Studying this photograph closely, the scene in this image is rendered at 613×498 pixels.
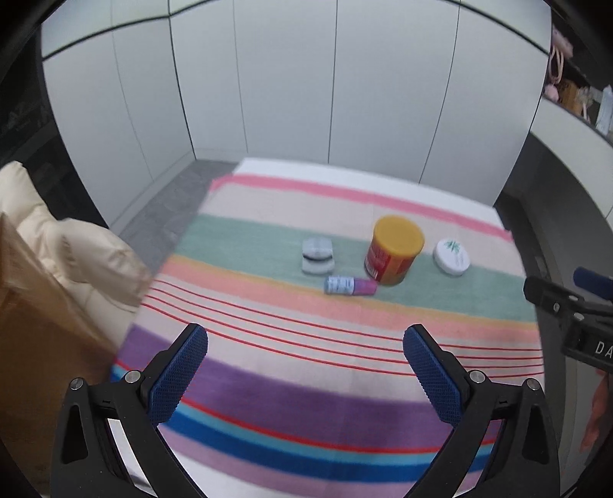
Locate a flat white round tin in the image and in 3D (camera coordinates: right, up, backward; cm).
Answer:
(451, 255), at (19.9, 0.5, -27.4)

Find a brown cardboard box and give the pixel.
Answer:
(34,344)

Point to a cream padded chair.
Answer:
[77, 249]

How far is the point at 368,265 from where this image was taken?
0.878 ft

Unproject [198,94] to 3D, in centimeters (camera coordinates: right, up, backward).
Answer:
(-59.1, 91.6, -97.2)

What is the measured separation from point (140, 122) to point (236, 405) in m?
1.311

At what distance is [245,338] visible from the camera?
0.225 meters

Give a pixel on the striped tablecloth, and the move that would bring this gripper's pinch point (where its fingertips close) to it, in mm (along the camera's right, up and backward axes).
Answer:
(306,367), offset (2, -69, -78)

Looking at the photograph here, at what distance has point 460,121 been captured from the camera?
701mm

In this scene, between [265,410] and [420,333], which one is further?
[265,410]

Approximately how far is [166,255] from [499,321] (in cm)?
107.9

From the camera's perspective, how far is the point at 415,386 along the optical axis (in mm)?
192

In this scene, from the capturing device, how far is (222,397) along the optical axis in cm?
18.6

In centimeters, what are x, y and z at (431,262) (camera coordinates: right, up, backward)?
(17.2, -0.4, -28.7)

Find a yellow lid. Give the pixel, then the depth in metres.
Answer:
[398, 234], 0.232 metres

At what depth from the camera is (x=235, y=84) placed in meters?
0.893

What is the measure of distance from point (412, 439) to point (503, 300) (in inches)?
9.20

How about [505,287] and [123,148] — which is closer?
[505,287]

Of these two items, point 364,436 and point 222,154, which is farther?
point 222,154

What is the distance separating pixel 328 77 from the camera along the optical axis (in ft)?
2.535

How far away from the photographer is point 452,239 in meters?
0.290

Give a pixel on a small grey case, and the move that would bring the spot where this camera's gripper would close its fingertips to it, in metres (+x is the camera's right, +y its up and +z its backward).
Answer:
(317, 254), offset (0.015, 0.040, -0.141)

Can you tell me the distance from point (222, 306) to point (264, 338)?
0.202ft
